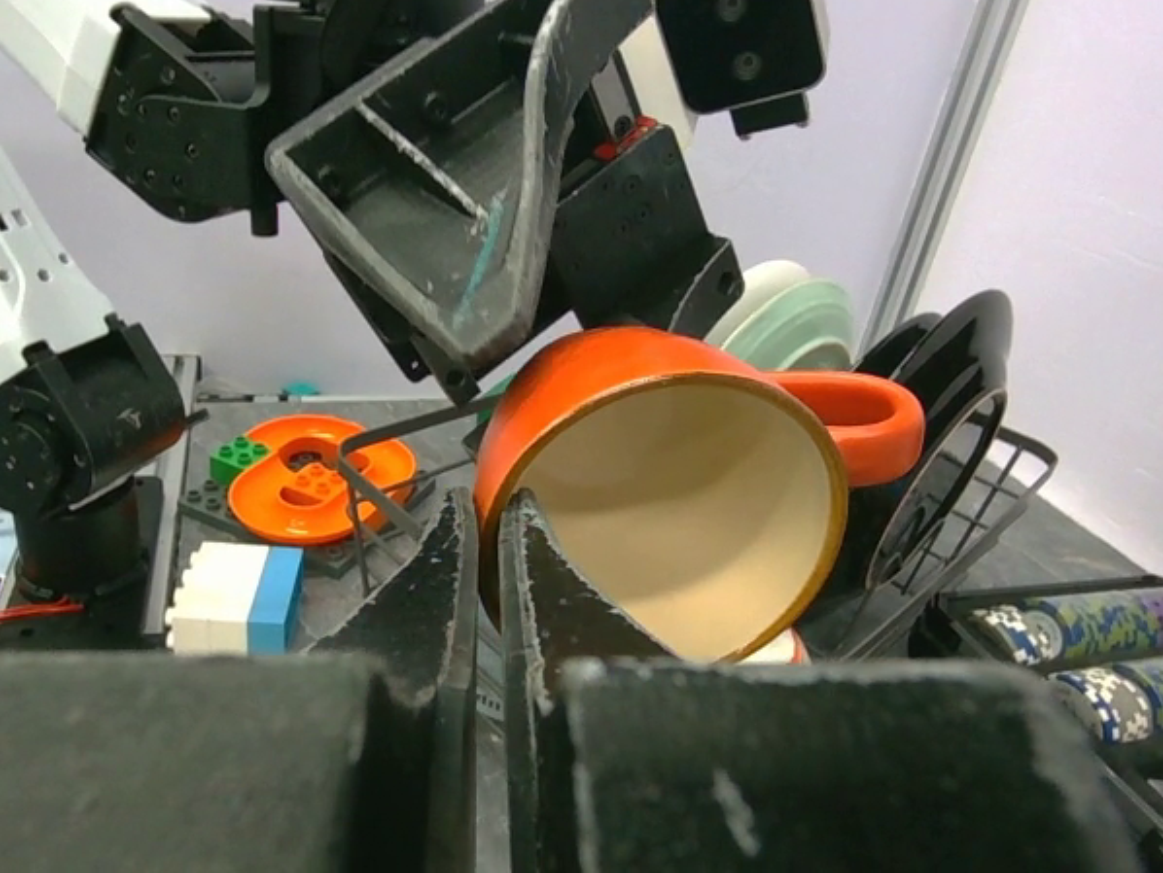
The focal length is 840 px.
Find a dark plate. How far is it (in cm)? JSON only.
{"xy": [920, 323], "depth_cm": 41.6}
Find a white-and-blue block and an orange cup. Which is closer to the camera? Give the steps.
White-and-blue block: at (234, 615), depth ≈ 43.5 cm
Orange cup: at (691, 455), depth ≈ 16.0 cm
Comparison: 16.0 < 43.5
Closer: orange cup
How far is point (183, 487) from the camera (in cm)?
58.0
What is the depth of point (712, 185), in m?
0.806
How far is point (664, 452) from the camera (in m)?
0.161
